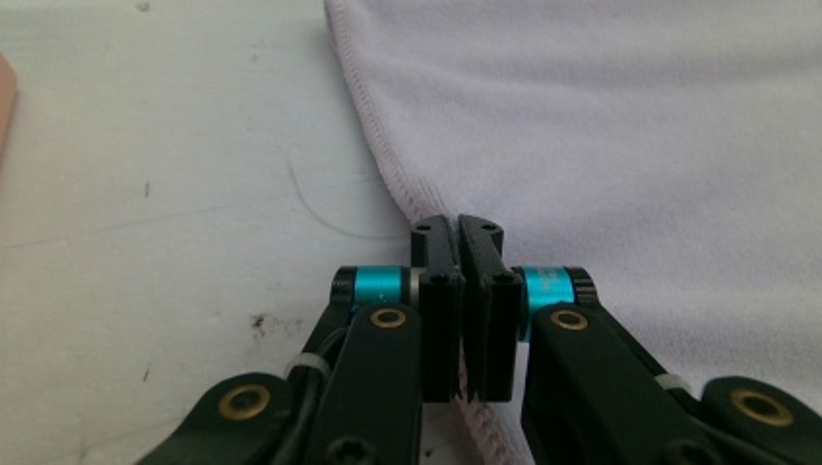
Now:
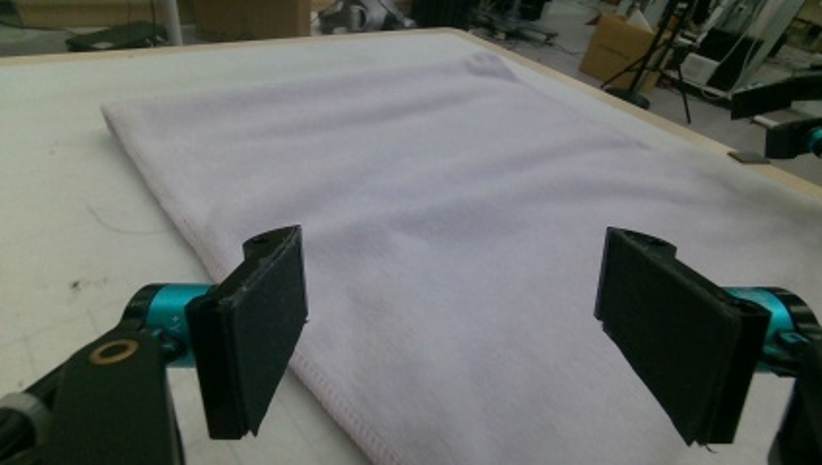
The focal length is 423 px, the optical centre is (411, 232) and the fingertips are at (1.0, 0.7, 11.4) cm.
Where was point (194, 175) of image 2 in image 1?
[429, 124]
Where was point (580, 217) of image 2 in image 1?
out of view
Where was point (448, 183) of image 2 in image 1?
out of view
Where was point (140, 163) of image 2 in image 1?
[359, 93]
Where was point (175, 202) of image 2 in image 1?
[398, 163]
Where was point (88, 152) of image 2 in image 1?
[297, 62]
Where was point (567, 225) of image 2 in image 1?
out of view
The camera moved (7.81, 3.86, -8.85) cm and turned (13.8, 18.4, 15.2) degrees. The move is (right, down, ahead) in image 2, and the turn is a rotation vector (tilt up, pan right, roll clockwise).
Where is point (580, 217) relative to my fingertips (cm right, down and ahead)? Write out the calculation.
Same point in image 1: out of view, so can't triangulate
Depth ≈ 27.5 cm
Right of the camera = (x - centre x) · depth / focal length = (580 - 411) · 27.5 / 423 = 11.0 cm
Down from the camera = (y - centre y) · depth / focal length = (217 - 232) · 27.5 / 423 = -1.0 cm
From the fingertips = (right, down, depth) - fingertips = (11.0, -1.0, 27.5) - (1.0, 0.7, 11.4) = (10.0, -1.7, 16.1) cm
Between the fingers? no
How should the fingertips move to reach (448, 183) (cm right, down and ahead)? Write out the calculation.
Same point in image 1: out of view, so can't triangulate
Depth ≈ 28.1 cm
Right of the camera = (x - centre x) · depth / focal length = (448 - 411) · 28.1 / 423 = 2.5 cm
Down from the camera = (y - centre y) · depth / focal length = (183 - 232) · 28.1 / 423 = -3.3 cm
From the fingertips = (right, down, depth) - fingertips = (2.5, -3.3, 28.1) - (1.0, 0.7, 11.4) = (1.5, -4.0, 16.7) cm
Between the fingers? no
